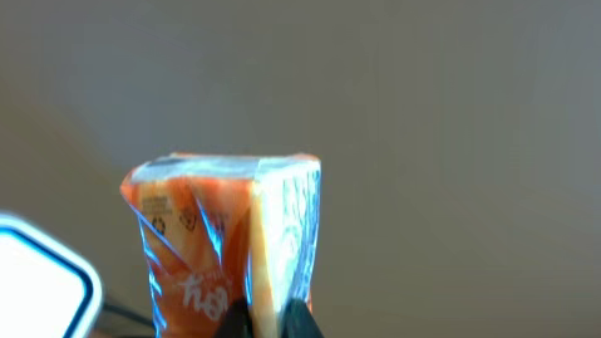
front-most of pixel (582, 127), pixel (276, 96): pixel (276, 96)
distance between pixel (23, 79) and pixel (562, 32) (inches): 13.9
more remote of pixel (492, 201) and pixel (23, 79): pixel (492, 201)
distance from camera to pixel (473, 119) (inches): 11.9
camera-to-pixel (562, 32) distance (inches): 11.2
measured depth of pixel (186, 141) (inches): 10.8
estimated 3D distance, pixel (473, 119) to pixel (186, 141) (inches): 8.1
